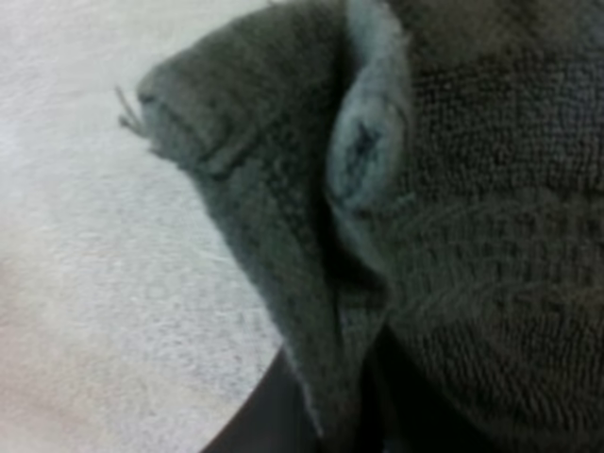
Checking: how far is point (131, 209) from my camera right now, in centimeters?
26.0 centimeters or so.

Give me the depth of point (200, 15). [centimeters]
21.6 centimeters from the camera.

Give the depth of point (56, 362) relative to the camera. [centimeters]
About 32.2 centimeters.

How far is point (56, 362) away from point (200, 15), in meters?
~0.211 meters

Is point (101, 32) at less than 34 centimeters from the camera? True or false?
True

